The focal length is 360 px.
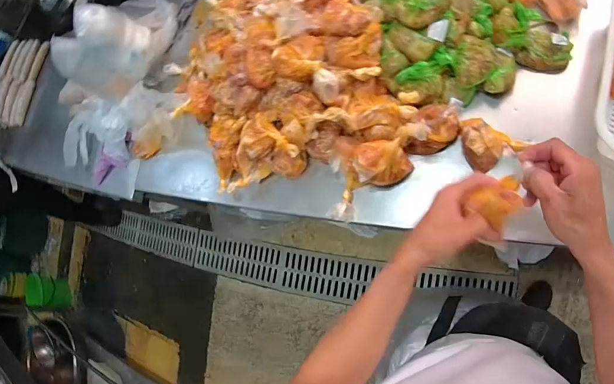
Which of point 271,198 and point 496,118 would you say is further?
point 271,198

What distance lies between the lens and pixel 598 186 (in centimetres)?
26.6

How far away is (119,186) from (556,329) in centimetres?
103.2

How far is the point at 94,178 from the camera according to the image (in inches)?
38.68

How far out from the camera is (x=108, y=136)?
873 mm

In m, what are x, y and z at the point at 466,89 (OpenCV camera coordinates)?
(0.264, -0.172, 0.548)

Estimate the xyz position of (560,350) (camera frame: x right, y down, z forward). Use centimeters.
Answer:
(37.4, 24.5, 41.0)

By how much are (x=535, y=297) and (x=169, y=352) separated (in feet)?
5.828

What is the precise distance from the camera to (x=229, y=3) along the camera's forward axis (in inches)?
28.36

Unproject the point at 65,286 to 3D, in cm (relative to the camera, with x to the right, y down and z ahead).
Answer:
(-165.3, 63.4, 199.7)

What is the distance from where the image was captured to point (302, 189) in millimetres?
665

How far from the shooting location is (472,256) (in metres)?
1.307

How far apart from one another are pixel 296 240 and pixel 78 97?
1.076 meters

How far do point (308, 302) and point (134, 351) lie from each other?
114.9cm

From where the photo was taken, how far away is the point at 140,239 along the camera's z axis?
6.469ft

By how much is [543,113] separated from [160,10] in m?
1.011

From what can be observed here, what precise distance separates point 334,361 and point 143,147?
2.349 ft

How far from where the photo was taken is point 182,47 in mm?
921

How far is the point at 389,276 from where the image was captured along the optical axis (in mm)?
392
